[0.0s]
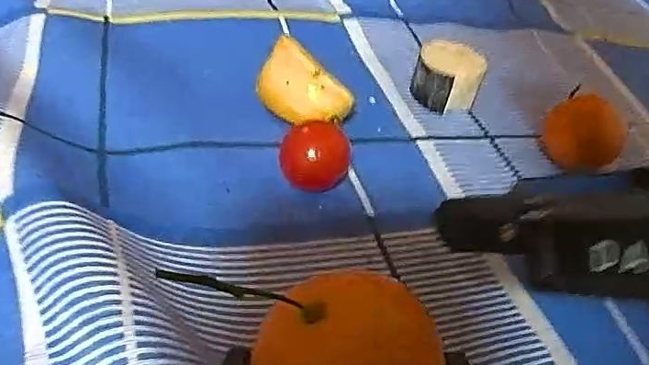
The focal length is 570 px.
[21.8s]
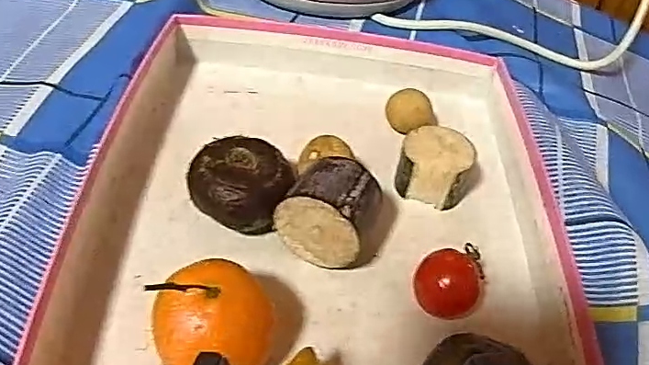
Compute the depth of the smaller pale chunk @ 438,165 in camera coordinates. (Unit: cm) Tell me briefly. Close to 23.8cm.
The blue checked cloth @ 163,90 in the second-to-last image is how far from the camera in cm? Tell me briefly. The blue checked cloth @ 163,90 in the second-to-last image sits about 22.9cm away.
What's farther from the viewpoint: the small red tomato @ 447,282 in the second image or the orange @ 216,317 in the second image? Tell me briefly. The small red tomato.
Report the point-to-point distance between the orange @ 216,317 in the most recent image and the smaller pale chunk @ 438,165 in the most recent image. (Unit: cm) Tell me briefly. roughly 12.0cm
